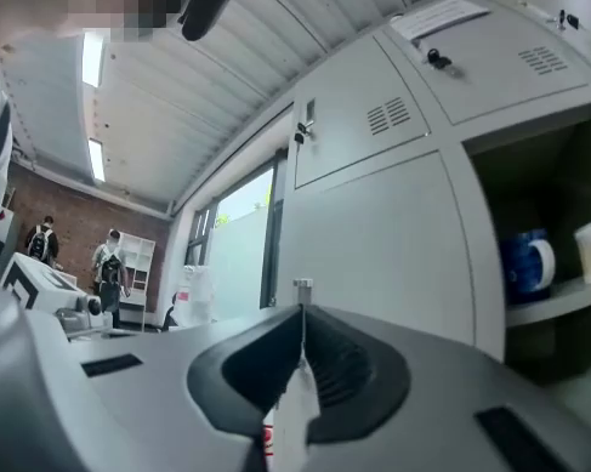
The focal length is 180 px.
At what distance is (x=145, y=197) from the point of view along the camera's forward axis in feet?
11.640

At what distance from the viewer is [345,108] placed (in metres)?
0.313

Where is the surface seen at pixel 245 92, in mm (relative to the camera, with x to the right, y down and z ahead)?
(-511, -1383, 1451)

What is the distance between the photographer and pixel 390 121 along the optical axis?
0.235 m

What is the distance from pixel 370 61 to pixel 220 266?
96.40 inches

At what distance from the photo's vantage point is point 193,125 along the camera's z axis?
71.42 inches

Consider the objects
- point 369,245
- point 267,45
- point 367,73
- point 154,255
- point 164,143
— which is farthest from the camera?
point 154,255

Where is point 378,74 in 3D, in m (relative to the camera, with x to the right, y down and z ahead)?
(0.166, -0.326, 0.267)

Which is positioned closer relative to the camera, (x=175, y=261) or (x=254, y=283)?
(x=254, y=283)

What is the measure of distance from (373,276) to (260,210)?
1.813m

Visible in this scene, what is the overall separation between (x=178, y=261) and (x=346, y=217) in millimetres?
3759

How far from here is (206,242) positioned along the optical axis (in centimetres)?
276.6

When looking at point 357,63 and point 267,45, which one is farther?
point 267,45

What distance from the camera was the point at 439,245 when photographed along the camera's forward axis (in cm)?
16.7

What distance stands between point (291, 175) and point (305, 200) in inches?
3.39

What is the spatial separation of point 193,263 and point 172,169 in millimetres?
1675

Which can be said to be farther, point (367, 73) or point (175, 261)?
point (175, 261)

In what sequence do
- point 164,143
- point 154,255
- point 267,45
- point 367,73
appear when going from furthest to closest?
point 154,255 > point 164,143 > point 267,45 > point 367,73

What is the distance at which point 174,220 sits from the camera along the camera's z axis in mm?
3820

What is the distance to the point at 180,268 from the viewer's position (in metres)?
3.196

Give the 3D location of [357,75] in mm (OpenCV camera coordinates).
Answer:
(137, -360, 308)

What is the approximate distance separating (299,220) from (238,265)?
71.31 inches

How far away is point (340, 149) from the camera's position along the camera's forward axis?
0.982 feet
